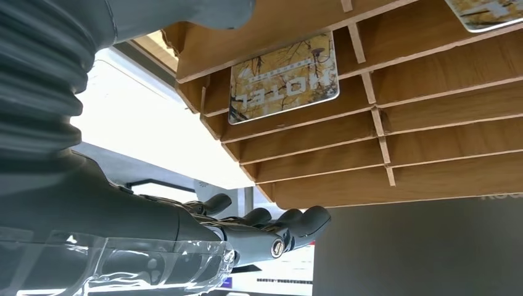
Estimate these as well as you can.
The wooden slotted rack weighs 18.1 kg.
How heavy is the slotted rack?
18.1 kg

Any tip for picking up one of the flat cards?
Pinch it gently by the edges

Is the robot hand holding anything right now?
No, the visible fingers don't appear to be holding anything.

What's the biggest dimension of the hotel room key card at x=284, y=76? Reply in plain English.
That's around 0.053 meters.

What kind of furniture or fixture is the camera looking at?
A wooden rack divided into slots

